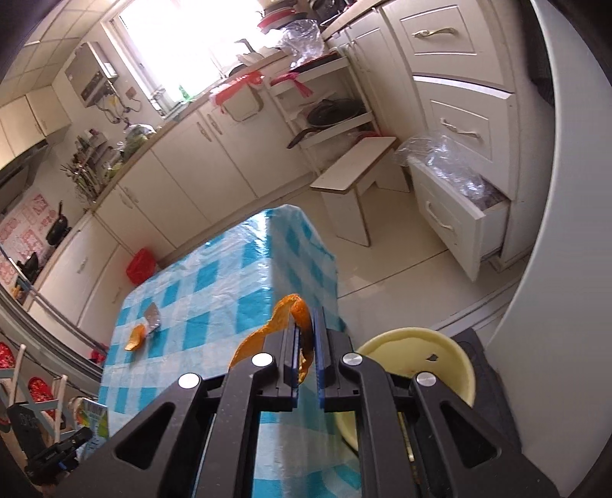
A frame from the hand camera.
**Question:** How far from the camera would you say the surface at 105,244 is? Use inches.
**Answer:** 48.9

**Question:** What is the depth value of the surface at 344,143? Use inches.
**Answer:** 37.8

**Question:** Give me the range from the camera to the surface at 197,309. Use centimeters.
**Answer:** 33.8

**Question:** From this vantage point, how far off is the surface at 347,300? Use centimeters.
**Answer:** 73.9

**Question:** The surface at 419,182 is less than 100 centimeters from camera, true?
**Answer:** yes

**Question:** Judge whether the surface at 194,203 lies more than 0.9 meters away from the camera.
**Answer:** yes

